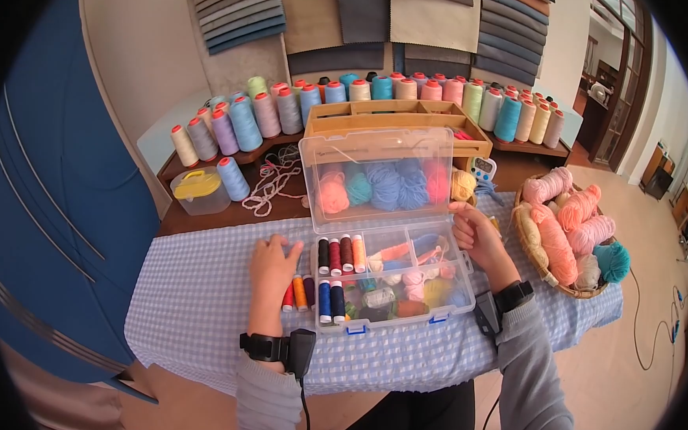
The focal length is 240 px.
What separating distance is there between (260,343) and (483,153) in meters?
0.45

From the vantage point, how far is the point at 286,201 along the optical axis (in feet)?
1.72

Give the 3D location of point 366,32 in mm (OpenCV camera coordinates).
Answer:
(49, -409, 427)

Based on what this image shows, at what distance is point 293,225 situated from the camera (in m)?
0.47

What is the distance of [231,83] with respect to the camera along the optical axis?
1.710 feet

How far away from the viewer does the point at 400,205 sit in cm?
45.4

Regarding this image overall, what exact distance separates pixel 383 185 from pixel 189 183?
1.428ft

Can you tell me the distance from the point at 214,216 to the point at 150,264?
0.21 m

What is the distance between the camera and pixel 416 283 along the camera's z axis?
349 millimetres

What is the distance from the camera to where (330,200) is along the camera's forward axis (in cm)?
43.1

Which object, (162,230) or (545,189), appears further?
(162,230)

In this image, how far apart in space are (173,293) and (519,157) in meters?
0.96

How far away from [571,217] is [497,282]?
8.12 inches

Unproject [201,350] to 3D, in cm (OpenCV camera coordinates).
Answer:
(-24.5, 23.0, 31.4)

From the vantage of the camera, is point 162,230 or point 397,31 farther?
point 162,230

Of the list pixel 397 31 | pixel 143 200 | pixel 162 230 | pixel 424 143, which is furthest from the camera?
pixel 143 200

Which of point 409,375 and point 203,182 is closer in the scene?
point 409,375

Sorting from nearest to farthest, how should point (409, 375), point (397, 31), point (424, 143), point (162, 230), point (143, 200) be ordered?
point (409, 375), point (424, 143), point (397, 31), point (162, 230), point (143, 200)

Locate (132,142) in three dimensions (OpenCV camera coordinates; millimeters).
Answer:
(-971, -343, 752)

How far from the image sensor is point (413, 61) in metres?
0.50

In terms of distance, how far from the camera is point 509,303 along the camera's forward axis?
0.28 m

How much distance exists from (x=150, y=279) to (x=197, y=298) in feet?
0.54

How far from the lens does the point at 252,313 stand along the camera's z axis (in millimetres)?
290
